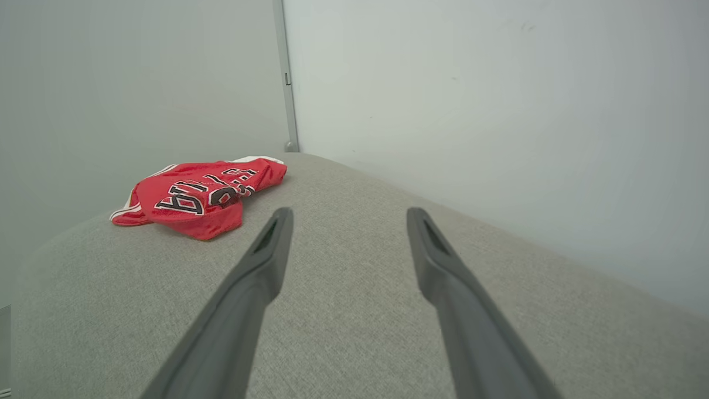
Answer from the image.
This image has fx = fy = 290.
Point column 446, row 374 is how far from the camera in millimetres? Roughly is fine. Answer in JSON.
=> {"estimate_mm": 220}
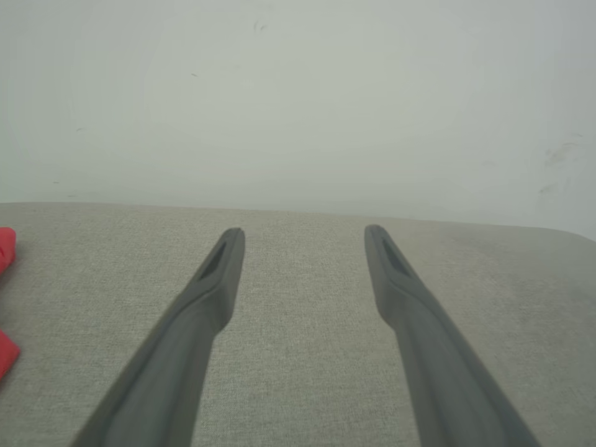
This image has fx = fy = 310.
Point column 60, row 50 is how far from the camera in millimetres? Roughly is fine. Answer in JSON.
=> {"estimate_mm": 494}
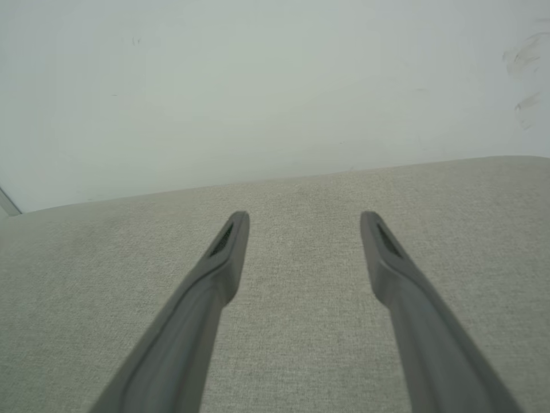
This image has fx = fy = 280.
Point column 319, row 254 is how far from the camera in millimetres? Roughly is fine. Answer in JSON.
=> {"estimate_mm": 286}
